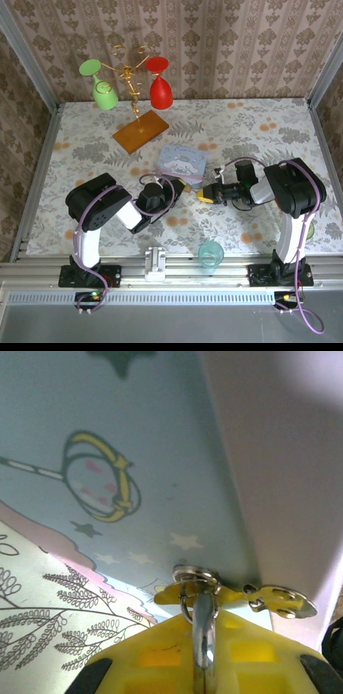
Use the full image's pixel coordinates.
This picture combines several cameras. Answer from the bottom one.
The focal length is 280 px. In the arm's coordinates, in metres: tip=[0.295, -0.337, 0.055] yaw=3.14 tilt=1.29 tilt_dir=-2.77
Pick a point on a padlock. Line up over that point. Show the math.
Padlock: pixel (226, 599)
Going straight down, the gripper lands at: (110, 612)
Gap right in the image: about -0.006 m (as if seen from straight overhead; perspective puts the point's pixel right of the landing spot)
Gap up in the image: about 0.012 m
Image right, in the arm's axes = (cos(yaw), sin(yaw)) = (cos(3.14), sin(3.14)) = (-1.000, 0.002)
Image up, in the arm's axes = (-sin(yaw), cos(yaw)) = (-0.002, -1.000)
Move = gap right * image right + gap up * image up = -0.006 * (-1.000, 0.002) + 0.012 * (-0.002, -1.000) = (0.006, -0.012) m
Target = tip + move = (0.295, -0.337) + (0.006, -0.012) = (0.301, -0.349) m
Length of the move = sqrt(0.006^2 + (-0.012)^2) = 0.013 m
Lined up before the move (within 0.02 m)? 0.013 < 0.02, so yes
